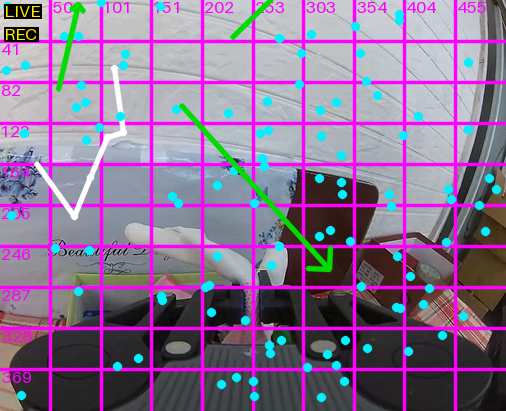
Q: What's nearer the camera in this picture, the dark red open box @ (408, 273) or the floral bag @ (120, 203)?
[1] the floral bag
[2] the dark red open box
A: 1
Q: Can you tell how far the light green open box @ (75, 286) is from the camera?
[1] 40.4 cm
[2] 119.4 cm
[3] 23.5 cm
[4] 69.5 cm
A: 3
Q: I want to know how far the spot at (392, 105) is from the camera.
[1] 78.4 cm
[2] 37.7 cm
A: 2
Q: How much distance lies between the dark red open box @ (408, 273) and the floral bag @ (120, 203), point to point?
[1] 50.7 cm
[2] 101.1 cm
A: 1
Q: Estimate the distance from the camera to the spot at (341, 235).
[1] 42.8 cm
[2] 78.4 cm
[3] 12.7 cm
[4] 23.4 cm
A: 1
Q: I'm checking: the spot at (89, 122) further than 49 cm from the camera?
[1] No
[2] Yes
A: 1
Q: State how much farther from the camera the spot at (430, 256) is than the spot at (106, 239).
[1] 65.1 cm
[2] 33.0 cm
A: 2
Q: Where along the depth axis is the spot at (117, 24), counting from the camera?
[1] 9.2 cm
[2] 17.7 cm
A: 2
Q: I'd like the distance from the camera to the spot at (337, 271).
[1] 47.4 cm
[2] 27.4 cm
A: 1
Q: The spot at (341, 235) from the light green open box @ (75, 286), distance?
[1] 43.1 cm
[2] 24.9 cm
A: 1
